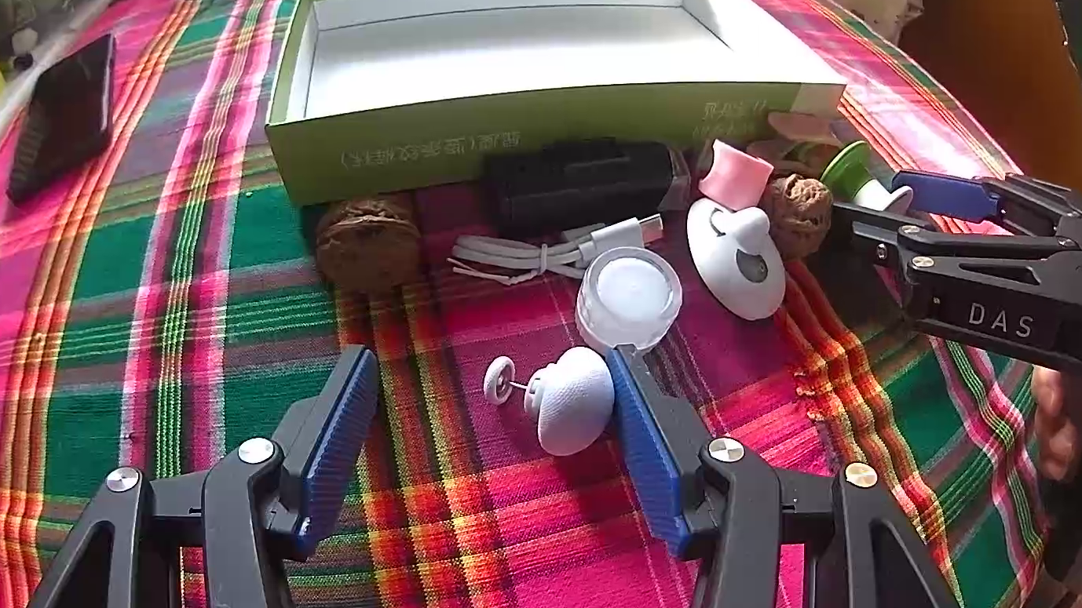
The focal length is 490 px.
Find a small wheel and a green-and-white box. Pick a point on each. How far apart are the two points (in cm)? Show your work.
Small wheel: pixel (498, 376), depth ≈ 12.0 cm
Green-and-white box: pixel (411, 72), depth ≈ 21.6 cm
Offset in the image plane ≈ 11.9 cm
Depth offset = 21.6 - 12.0 = 9.6 cm
Total distance = sqrt(offset in the image plane^2 + depth offset^2) = sqrt(11.9^2 + 9.6^2) = 15.3 cm
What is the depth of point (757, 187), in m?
0.134
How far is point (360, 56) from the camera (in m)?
0.226
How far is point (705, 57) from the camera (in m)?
0.238
